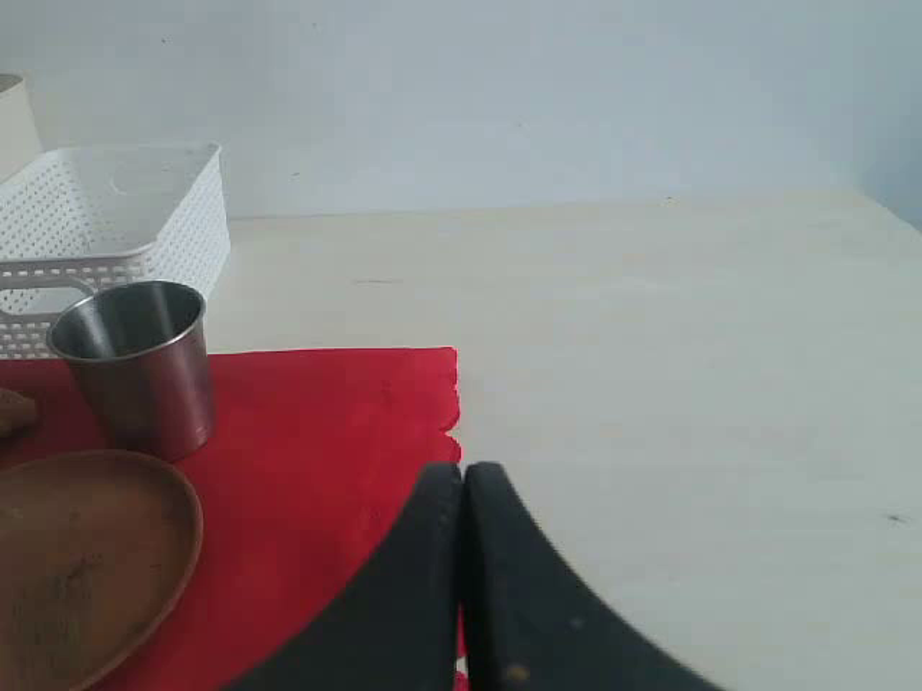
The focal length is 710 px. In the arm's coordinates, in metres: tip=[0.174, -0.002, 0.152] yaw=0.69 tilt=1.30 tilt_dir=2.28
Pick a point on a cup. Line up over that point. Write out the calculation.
Cup: at (137, 367)
Going straight down, the gripper lands: below the image
Gap right in the image: about -0.163 m
Gap up in the image: about 0.193 m
Image right, in the arm's axes = (cos(yaw), sin(yaw)) = (cos(0.69), sin(0.69)) = (0.771, 0.637)
Image up, in the arm's axes = (-sin(yaw), cos(yaw)) = (-0.637, 0.771)
Move = gap right * image right + gap up * image up = -0.163 * (0.771, 0.637) + 0.193 * (-0.637, 0.771) = (-0.249, 0.045) m
New position = tip + move = (0.174, -0.002) + (-0.249, 0.045) = (-0.075, 0.043) m
Distance to move = sqrt((-0.249)^2 + 0.045^2) = 0.253 m
Already lined up (within 0.02 m)? 0.253 >= 0.02, so no
